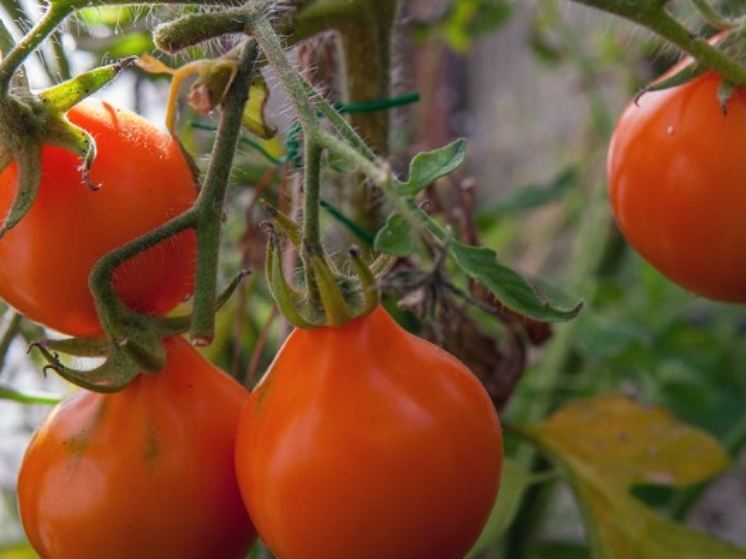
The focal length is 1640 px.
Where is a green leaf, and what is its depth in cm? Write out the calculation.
Position in the image: (507, 283)
Edge pixels: (449, 245), (568, 320)
Apparent size = sqrt((568 - 449)^2 + (320 - 245)^2) = 141 px
Actual size: about 2.9 cm
Depth = focal length * actual size / apparent size = 1640 * 2.9 / 141 = 33.7 cm
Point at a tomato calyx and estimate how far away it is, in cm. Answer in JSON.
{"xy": [17, 132], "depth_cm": 35.2}
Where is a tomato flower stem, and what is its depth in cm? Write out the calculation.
Position in the image: (217, 197)
Edge pixels: (194, 341), (248, 41)
Apparent size = sqrt((248 - 194)^2 + (341 - 41)^2) = 305 px
Actual size: about 6.5 cm
Depth = focal length * actual size / apparent size = 1640 * 6.5 / 305 = 35.0 cm
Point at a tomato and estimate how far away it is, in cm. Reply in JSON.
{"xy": [368, 456], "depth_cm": 33.3}
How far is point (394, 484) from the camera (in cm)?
33.3
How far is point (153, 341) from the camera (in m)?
0.365
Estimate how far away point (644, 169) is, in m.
0.404
